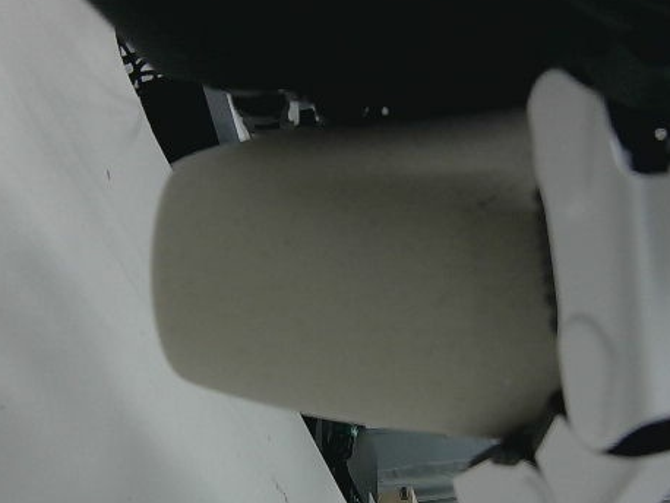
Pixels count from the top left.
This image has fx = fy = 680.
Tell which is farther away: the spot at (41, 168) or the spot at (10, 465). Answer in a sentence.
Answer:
It would be the spot at (41, 168).
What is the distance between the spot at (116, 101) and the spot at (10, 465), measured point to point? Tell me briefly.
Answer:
Approximately 28.0 centimetres.
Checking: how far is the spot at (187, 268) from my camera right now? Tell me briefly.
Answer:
About 12.1 centimetres from the camera.
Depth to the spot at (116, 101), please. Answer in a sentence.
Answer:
That's 50.2 centimetres.
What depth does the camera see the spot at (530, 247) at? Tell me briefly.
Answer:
9.9 centimetres, roughly.
